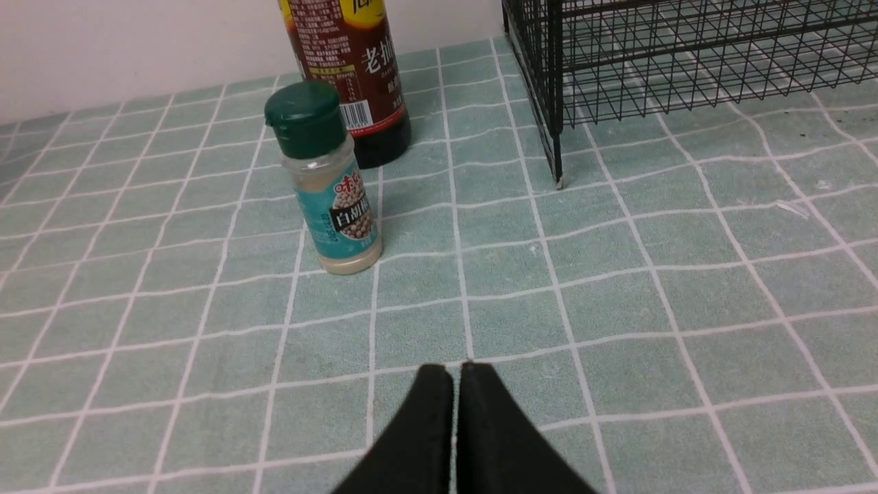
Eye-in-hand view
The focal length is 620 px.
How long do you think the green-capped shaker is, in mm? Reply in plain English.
It's 106 millimeters long.
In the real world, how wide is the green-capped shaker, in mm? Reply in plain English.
Roughly 34 millimeters.
